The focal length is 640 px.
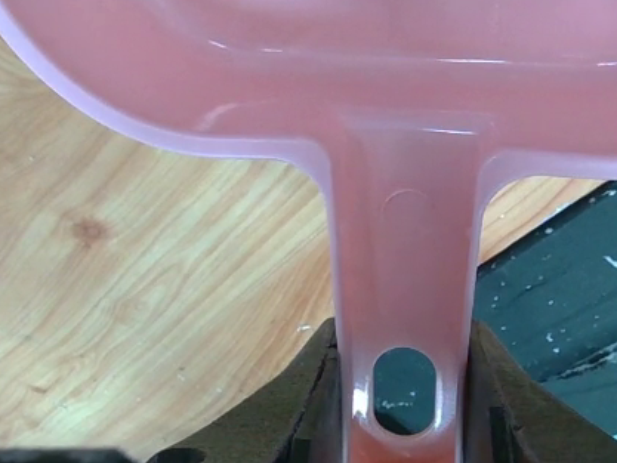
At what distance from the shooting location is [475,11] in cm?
11.5

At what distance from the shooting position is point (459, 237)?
0.358ft

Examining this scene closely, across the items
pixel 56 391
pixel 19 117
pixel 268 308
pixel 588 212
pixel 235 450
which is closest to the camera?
pixel 235 450

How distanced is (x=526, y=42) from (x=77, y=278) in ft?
0.740

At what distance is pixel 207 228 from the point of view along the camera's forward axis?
0.827 ft

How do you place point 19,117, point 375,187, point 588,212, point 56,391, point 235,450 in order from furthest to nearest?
point 56,391
point 19,117
point 588,212
point 375,187
point 235,450

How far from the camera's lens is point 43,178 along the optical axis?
25.2 centimetres

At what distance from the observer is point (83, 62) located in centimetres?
11.3

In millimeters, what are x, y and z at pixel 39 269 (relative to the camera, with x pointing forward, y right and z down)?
(288, -111, 17)

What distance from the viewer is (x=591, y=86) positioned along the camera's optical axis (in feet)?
0.357

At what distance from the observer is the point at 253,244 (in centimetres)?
25.3

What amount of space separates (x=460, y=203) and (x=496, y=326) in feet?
0.521

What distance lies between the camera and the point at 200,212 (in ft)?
0.812

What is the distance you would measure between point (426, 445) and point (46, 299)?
22.3 cm

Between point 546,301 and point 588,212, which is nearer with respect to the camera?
point 588,212

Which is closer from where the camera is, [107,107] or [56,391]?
[107,107]

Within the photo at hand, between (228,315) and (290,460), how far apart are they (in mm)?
211

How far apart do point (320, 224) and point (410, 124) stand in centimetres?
13.3

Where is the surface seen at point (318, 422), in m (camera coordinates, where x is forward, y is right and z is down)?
(0.090, 0.002, 0.027)

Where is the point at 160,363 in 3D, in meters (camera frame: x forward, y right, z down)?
(0.317, -0.069, 0.063)

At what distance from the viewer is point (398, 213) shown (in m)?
0.110

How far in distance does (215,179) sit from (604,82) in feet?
0.499

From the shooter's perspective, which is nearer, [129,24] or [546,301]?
[129,24]
